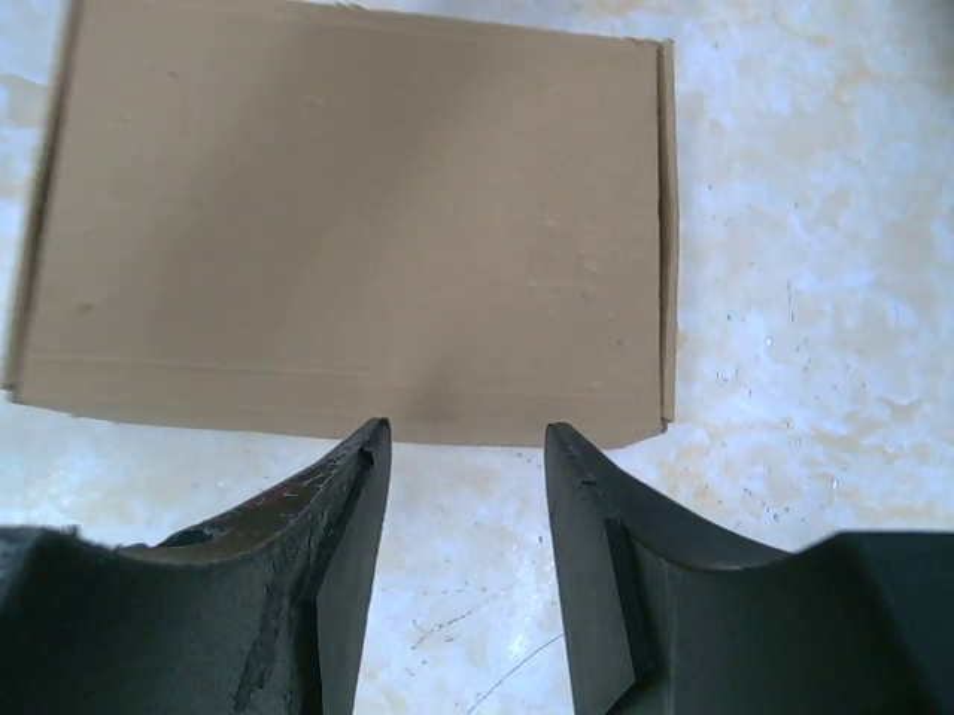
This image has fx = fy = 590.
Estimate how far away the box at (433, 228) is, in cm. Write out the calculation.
True size ~ 26.1 cm
Edge pixels: (33, 198), (676, 247)
Size in the image = sqrt((676 - 33)**2 + (247 - 198)**2) = 645 px
Depth = focal length * true size / size in the image = 590 * 26.1 / 645 = 23.9 cm
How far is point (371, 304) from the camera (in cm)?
23.6
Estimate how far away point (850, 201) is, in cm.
34.2
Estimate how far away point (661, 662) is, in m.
0.06
